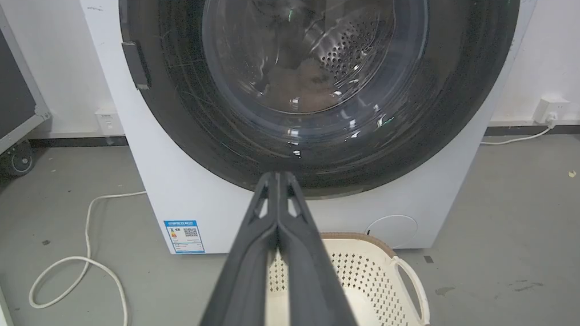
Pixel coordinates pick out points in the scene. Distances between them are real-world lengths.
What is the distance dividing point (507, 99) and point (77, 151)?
165.6 cm

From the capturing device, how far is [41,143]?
1076mm

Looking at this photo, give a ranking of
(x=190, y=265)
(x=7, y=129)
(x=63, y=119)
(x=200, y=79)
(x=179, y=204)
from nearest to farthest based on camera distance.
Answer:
(x=200, y=79) → (x=179, y=204) → (x=190, y=265) → (x=7, y=129) → (x=63, y=119)

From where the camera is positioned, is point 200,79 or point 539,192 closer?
point 200,79

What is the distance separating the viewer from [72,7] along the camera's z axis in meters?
0.808

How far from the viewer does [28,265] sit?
64.2cm

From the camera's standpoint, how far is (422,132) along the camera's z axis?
1.339ft

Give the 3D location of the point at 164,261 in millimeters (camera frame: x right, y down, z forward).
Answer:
(-300, 236, 652)

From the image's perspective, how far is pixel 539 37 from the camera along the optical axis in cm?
90.3

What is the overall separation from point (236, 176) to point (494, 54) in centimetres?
39.3

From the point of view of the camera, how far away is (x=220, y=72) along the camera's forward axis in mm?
418

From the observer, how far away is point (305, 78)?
443 millimetres

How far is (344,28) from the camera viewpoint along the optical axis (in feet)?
1.314

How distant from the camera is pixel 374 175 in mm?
449

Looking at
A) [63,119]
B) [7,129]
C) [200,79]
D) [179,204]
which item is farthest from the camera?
[63,119]

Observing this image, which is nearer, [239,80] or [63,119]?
[239,80]

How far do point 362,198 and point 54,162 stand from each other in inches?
44.75

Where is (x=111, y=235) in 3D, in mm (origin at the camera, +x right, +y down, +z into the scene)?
(-475, 194, 720)

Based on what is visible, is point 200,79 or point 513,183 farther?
point 513,183

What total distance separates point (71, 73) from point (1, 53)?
193 mm

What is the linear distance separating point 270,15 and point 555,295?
0.795 m

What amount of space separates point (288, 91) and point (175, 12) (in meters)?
0.195

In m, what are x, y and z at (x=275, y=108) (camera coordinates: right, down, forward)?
(-0.025, -0.092, 0.468)
